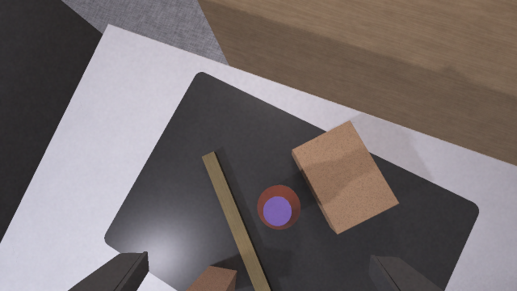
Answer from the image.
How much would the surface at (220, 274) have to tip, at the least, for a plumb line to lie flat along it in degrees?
0°
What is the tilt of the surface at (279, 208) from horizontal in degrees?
0°
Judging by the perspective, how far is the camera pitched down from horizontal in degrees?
80°
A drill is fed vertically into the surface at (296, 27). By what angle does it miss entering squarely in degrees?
90°
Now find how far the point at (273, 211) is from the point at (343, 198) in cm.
14 centimetres
